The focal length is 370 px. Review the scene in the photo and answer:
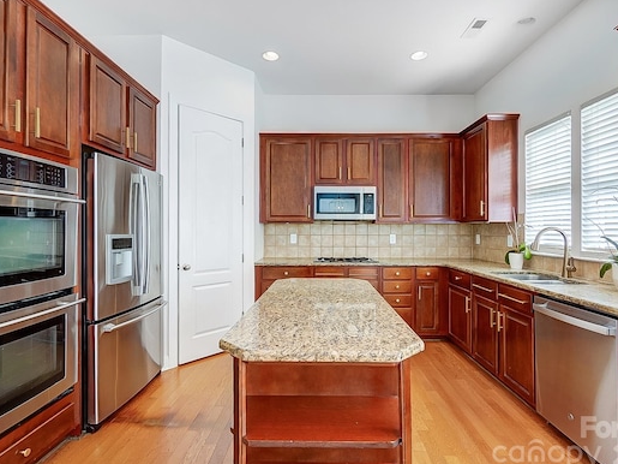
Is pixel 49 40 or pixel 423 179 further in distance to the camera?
pixel 423 179

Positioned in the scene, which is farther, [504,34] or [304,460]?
[504,34]

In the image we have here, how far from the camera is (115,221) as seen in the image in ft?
8.02

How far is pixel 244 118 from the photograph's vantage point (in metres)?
3.86

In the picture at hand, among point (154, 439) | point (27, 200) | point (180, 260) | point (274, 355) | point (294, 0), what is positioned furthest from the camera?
point (180, 260)

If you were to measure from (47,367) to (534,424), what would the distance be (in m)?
2.88

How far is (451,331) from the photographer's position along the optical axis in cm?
390

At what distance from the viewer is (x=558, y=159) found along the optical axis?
2.99 metres

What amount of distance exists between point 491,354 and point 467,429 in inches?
36.2

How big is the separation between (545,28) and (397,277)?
103 inches

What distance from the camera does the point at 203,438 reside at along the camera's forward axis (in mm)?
2211

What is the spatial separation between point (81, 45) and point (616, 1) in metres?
3.38

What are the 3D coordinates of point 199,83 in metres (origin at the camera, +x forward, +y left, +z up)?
(3.52, 1.03, 1.41)

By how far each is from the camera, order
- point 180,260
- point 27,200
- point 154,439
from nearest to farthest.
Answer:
point 27,200
point 154,439
point 180,260

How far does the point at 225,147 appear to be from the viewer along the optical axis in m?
3.70

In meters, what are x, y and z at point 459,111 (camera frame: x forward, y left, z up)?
(4.62, -1.92, 1.54)

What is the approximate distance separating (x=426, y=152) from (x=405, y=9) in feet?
5.96

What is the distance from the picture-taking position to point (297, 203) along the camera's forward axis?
431 centimetres

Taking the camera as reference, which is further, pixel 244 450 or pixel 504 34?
pixel 504 34

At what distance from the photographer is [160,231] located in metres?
3.05

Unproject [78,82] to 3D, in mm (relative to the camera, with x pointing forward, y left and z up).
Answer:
(2213, 1362, 885)

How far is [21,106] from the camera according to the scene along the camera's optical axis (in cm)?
179

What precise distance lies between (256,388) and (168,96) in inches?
111
